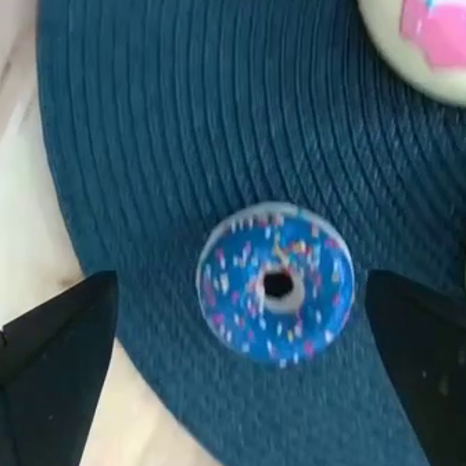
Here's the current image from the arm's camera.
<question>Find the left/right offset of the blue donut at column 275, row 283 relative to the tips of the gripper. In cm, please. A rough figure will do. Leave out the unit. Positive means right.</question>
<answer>1</answer>
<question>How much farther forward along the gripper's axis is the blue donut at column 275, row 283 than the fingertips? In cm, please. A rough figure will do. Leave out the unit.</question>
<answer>3</answer>
